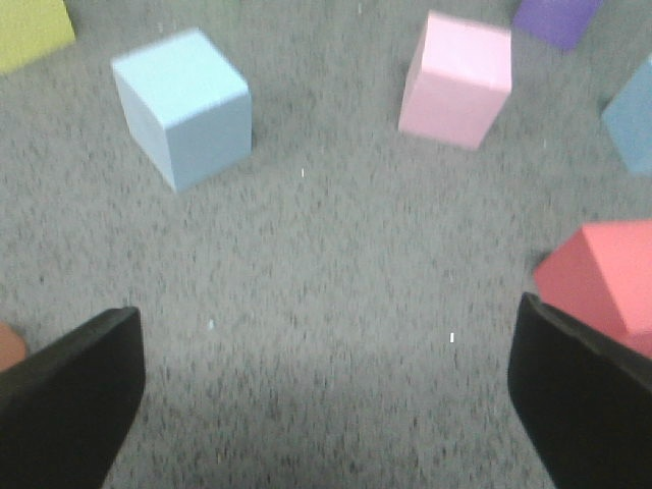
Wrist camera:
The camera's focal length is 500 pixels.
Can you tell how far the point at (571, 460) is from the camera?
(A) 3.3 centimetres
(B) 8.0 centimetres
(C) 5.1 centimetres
B
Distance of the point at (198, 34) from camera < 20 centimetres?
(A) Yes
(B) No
B
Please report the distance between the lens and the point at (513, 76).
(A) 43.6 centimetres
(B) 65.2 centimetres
A
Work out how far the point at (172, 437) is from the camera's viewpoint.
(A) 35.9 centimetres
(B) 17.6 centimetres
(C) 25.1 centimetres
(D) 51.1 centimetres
C
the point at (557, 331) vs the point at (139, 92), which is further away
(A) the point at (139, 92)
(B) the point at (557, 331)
A
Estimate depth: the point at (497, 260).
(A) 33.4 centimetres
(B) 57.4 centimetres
A
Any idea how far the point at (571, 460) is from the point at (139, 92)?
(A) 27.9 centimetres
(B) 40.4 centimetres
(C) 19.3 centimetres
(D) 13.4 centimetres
A
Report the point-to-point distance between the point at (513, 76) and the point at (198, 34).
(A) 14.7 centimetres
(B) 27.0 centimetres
B
